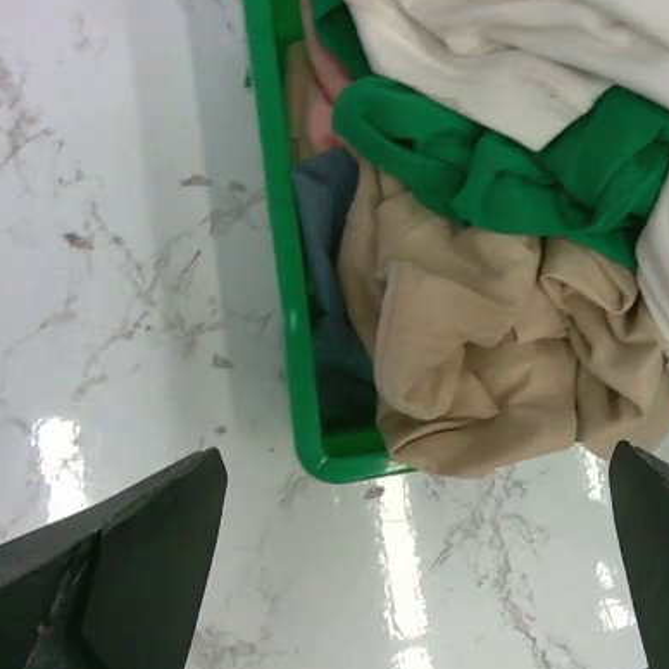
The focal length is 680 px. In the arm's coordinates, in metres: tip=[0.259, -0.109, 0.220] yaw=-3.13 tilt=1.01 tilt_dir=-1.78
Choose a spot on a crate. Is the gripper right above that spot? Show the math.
Crate: at (340, 456)
Where the gripper would land: (303, 455)
Error right in the image ≈ 0.016 m
Error up in the image ≈ 0.000 m
Image right, in the arm's axes = (cos(yaw), sin(yaw)) = (cos(-3.13), sin(-3.13)) = (-1.000, -0.012)
Image up, in the arm's axes = (-sin(yaw), cos(yaw)) = (0.012, -1.000)
Move = error right × image right + error up × image up = 0.016 × (-1.000, -0.012) + 0.000 × (0.012, -1.000) = (-0.016, 0.000) m
Target = tip + move = (0.259, -0.109) + (-0.016, 0.000) = (0.243, -0.109) m
Distance to move = √((-0.016)² + 0.000²) = 0.016 m
Lined up (within 0.02 m)? 0.016 < 0.02, so yes
